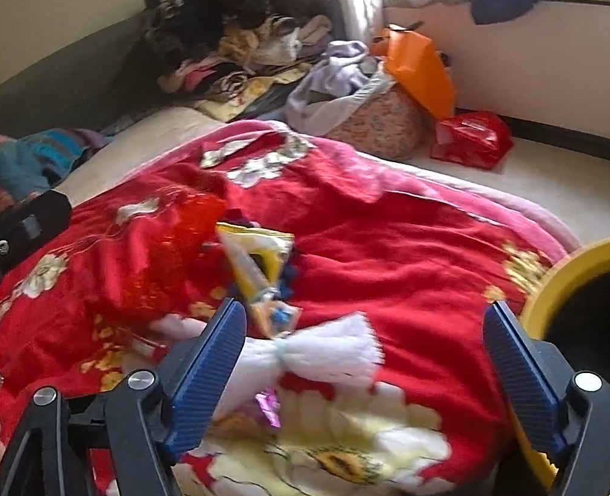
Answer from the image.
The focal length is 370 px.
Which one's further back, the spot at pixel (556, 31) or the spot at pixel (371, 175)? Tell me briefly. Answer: Farther: the spot at pixel (556, 31)
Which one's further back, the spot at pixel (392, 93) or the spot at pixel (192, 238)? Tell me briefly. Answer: Farther: the spot at pixel (392, 93)
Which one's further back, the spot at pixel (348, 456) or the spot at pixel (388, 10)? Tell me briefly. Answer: Farther: the spot at pixel (388, 10)
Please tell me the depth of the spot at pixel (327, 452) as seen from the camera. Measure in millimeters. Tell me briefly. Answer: Roughly 215 mm from the viewpoint.
